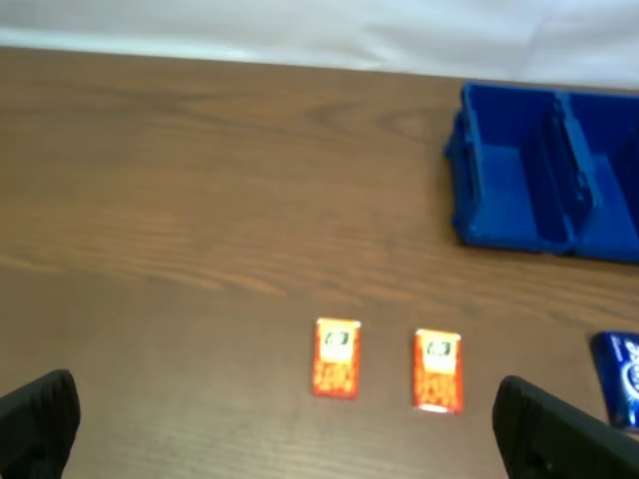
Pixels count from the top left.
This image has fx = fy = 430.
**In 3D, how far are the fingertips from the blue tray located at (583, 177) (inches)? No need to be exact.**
16

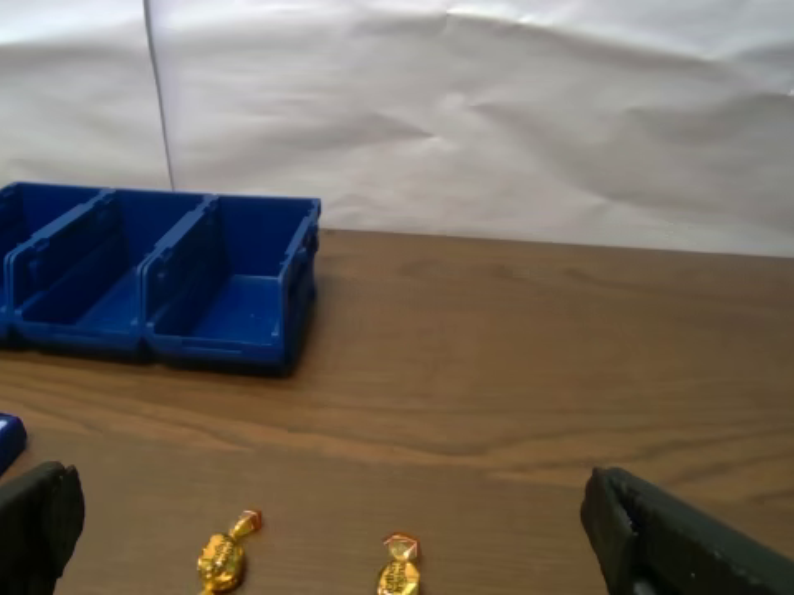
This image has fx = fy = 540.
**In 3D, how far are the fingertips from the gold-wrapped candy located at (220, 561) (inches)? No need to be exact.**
7

